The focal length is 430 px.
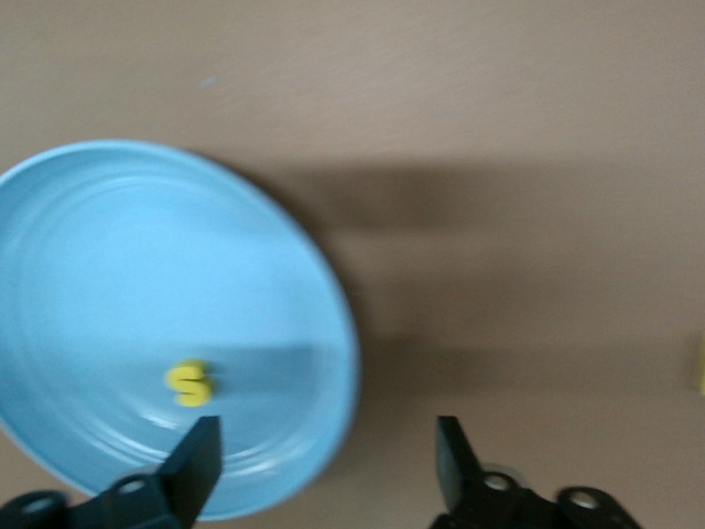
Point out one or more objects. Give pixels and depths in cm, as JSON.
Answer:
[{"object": "blue plate", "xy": [99, 274], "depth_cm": 20.8}]

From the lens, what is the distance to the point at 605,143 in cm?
17.7

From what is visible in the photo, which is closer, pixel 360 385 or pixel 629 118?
pixel 629 118

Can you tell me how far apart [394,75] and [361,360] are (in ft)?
0.439

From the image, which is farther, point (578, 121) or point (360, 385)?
point (360, 385)

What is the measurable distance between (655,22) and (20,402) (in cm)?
33.9

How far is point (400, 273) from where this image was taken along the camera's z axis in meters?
0.201

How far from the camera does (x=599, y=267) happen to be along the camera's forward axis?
0.192 meters

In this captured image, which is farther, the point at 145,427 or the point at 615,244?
the point at 145,427

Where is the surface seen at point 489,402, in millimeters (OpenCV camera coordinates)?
(68, 68, 218)

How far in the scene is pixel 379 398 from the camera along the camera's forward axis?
0.223 m

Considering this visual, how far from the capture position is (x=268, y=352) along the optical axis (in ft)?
0.690

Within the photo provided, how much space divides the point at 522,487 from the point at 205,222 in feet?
0.521

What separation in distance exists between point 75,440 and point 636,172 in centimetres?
30.8

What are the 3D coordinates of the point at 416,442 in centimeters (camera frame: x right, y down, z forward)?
(3.3, 9.3, 22.9)

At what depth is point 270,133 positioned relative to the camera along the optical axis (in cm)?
18.8

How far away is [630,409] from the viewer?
0.212 metres

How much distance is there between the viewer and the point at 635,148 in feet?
0.579
